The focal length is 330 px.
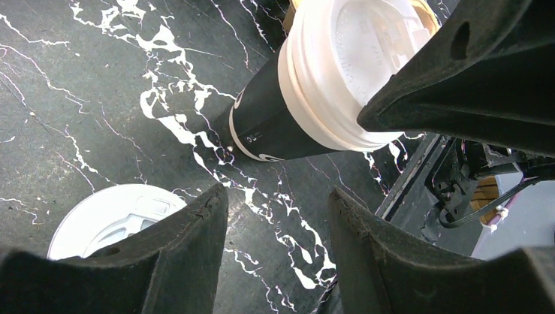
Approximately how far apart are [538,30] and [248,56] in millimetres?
242

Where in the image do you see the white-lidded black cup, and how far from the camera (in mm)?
(269,128), 205 mm

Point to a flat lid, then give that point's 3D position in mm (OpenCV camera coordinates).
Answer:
(112, 215), at (-95, 34, 188)

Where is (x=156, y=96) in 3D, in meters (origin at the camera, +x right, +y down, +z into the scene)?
(-0.087, -0.044, 0.234)

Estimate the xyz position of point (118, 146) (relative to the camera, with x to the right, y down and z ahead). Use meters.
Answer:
(-0.105, -0.007, 0.215)

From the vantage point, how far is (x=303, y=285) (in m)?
0.268

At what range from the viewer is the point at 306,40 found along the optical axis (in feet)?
0.490

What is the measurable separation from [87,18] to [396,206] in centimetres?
32.2

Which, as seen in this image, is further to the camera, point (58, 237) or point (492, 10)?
point (58, 237)

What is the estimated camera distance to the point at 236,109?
0.240 meters

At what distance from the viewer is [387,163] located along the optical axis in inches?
13.80

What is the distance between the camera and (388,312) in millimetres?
65

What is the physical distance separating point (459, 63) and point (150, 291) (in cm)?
8.4

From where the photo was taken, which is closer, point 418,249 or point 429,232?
point 418,249

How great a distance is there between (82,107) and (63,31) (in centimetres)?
5.2

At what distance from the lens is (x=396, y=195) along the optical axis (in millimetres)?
349

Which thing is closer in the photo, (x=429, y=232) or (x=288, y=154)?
(x=288, y=154)

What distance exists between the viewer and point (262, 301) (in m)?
0.246

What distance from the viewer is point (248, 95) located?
220 millimetres
